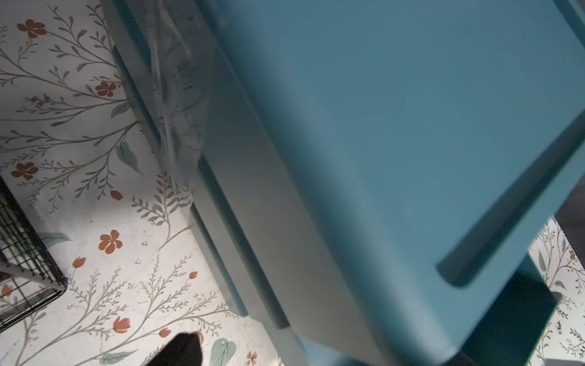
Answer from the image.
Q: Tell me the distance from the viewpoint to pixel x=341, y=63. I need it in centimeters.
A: 7.0 centimeters
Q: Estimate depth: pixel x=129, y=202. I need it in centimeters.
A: 24.3 centimeters
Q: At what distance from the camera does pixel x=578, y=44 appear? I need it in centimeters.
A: 13.5 centimeters
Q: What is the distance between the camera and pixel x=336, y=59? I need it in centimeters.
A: 7.0 centimeters
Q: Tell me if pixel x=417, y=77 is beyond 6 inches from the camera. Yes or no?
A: no
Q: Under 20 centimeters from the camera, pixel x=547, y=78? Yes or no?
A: yes
